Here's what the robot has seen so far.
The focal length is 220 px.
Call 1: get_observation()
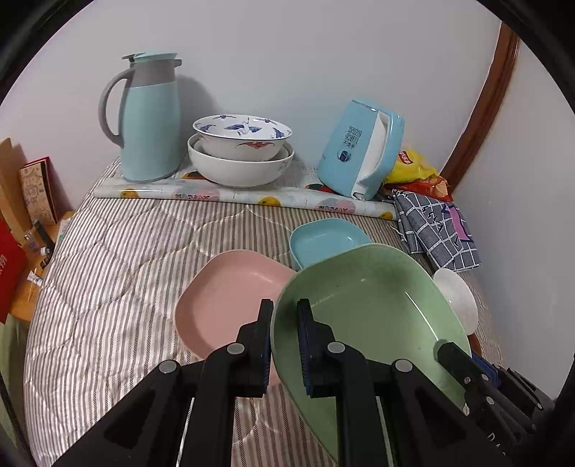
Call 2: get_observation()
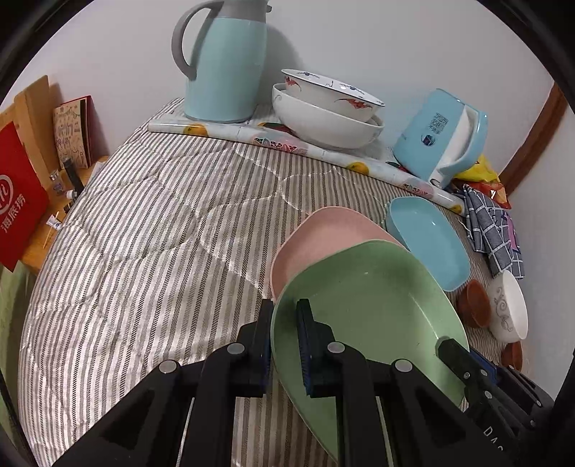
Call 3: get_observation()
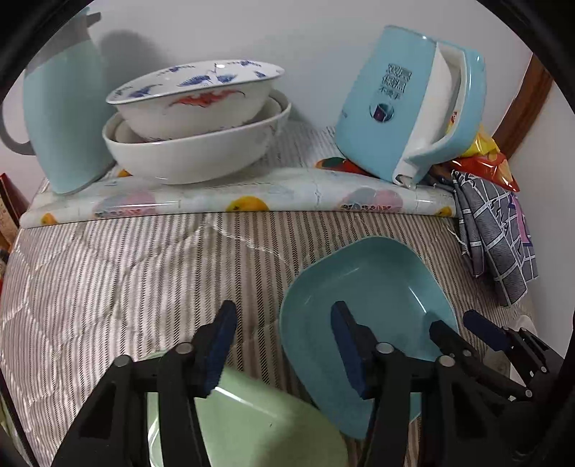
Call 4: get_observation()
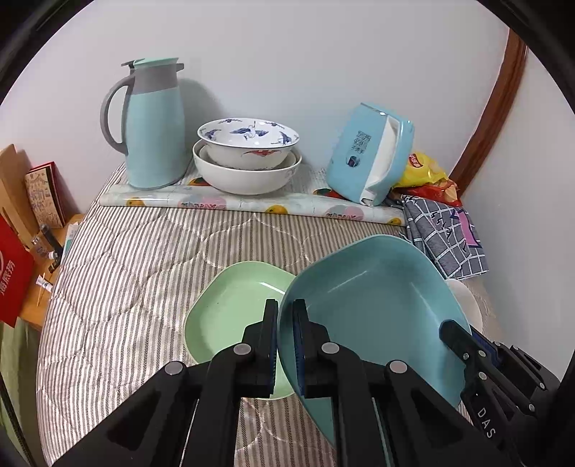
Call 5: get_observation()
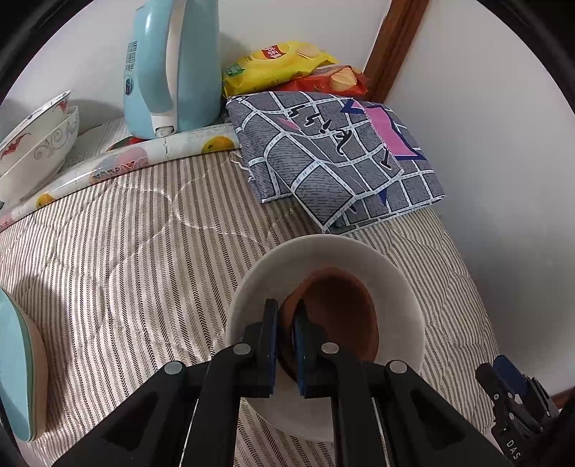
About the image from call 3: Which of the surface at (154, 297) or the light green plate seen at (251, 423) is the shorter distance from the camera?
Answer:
The light green plate seen at (251, 423).
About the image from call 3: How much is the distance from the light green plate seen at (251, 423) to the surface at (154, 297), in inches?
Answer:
Best guess: 4.7 inches.
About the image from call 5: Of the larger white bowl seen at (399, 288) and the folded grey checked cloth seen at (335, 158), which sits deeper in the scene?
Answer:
Farther: the folded grey checked cloth
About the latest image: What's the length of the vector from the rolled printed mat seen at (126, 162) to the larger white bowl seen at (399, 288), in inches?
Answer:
I get 11.4 inches.
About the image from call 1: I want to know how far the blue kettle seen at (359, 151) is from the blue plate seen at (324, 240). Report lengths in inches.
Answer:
About 7.7 inches.
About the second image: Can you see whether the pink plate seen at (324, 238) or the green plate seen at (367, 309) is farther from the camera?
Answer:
The farther one is the pink plate.
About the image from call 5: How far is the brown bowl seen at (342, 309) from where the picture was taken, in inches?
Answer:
5.1 inches or so.
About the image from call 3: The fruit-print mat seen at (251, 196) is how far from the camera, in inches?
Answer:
Estimated at 7.4 inches.
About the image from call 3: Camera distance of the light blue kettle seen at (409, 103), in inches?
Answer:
Somewhere near 6.5 inches.
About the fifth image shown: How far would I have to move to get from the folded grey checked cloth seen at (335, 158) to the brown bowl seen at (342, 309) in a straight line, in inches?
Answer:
~6.2 inches
